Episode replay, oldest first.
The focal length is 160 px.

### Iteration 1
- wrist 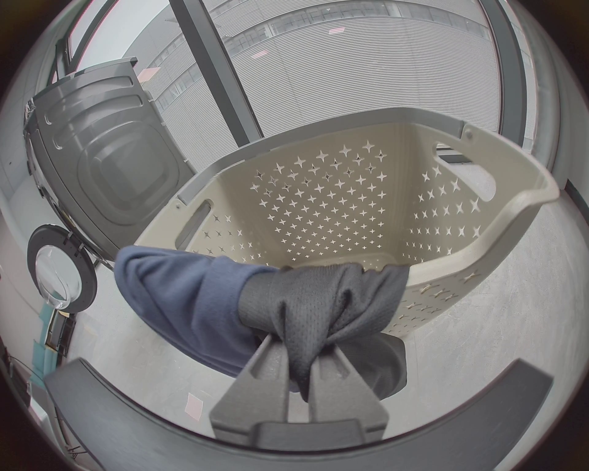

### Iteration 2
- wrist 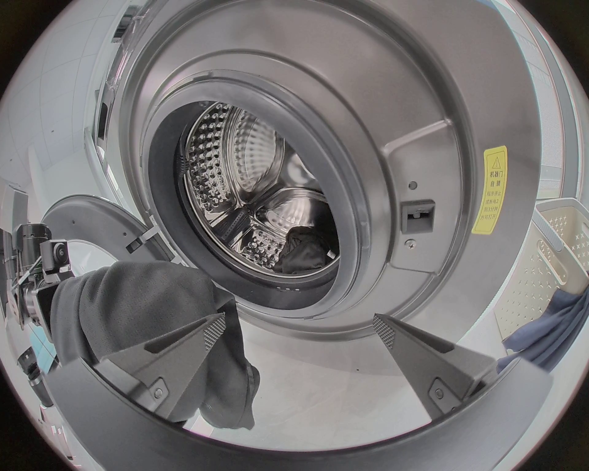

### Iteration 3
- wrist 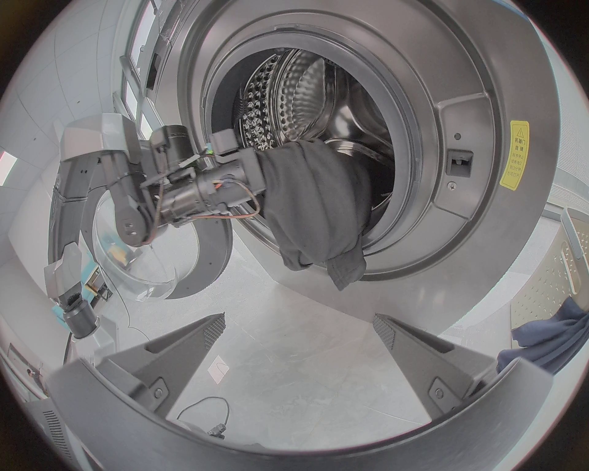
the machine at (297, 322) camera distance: 50.5 cm
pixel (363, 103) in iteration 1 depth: 55.8 cm
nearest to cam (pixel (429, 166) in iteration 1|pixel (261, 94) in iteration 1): pixel (429, 166) in iteration 1
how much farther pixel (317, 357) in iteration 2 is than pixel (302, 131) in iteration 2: 25.0 cm
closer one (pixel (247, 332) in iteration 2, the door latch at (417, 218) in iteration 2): the door latch at (417, 218) in iteration 2
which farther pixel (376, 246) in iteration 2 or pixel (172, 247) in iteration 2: pixel (172, 247) in iteration 2
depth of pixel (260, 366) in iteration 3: 42.3 cm
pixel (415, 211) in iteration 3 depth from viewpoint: 13.4 cm
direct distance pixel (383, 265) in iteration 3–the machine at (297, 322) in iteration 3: 40.4 cm
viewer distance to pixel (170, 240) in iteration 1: 17.9 cm
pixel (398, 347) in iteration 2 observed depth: 6.5 cm
